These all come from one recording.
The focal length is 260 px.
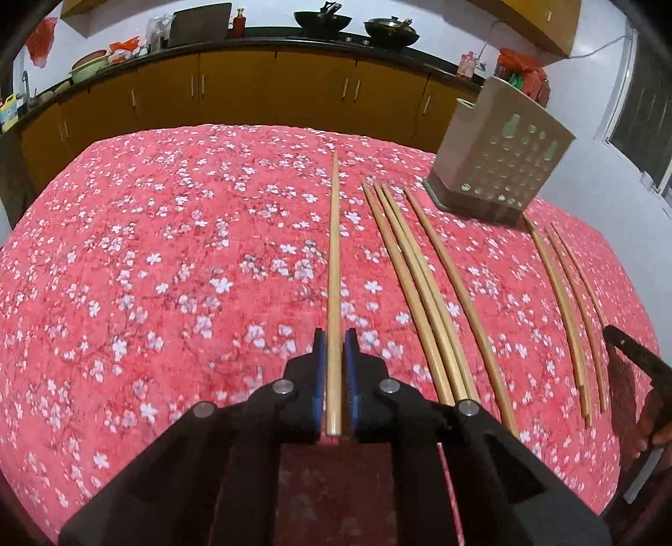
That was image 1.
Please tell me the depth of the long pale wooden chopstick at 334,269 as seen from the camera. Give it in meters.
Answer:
0.154
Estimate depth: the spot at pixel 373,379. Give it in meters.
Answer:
0.086
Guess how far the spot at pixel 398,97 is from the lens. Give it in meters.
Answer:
1.063
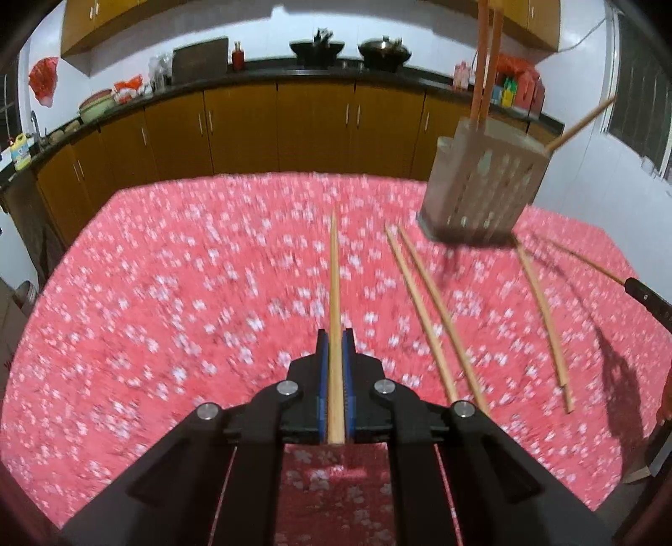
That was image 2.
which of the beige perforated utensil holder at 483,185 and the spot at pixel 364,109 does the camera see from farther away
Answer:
spot at pixel 364,109
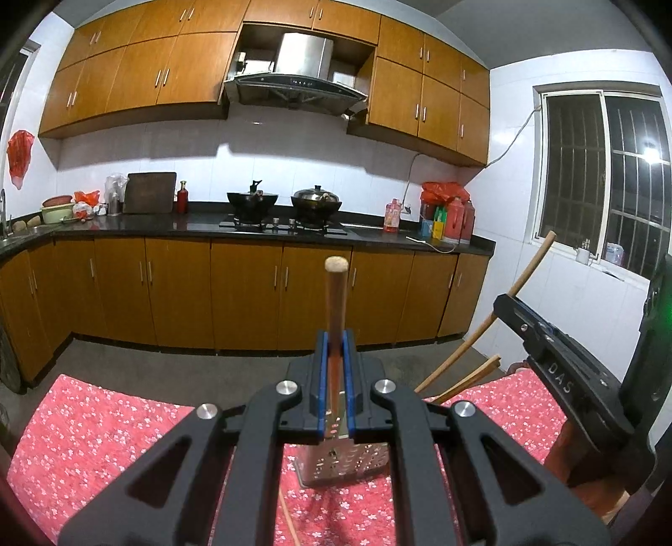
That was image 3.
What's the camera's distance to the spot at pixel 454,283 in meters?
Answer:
1.718
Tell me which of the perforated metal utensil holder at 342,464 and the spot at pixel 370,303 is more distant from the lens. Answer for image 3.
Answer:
spot at pixel 370,303
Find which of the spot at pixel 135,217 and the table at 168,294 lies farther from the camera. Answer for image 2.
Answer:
spot at pixel 135,217
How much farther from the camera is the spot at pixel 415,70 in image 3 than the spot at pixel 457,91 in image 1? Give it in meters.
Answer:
0.325
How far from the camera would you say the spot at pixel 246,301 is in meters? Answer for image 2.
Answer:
0.207
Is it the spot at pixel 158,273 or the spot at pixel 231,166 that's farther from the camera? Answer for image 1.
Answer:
spot at pixel 231,166
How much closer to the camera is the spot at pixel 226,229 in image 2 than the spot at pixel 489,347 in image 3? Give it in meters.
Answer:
1.455
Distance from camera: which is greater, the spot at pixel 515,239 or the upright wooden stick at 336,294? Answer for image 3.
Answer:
spot at pixel 515,239
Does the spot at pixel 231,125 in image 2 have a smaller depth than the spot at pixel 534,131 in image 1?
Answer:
no
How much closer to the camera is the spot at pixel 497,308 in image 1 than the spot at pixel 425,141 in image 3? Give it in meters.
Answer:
1.420
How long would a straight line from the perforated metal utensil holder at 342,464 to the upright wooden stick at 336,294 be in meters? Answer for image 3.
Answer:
0.286
